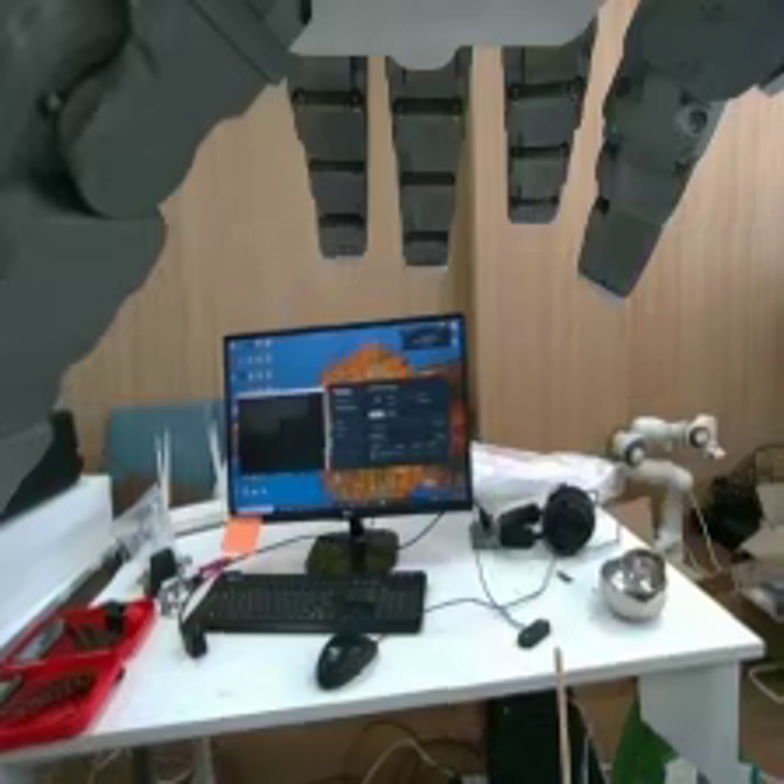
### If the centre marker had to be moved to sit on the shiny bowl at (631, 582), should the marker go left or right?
right

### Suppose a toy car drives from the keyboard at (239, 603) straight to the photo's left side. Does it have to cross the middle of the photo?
no

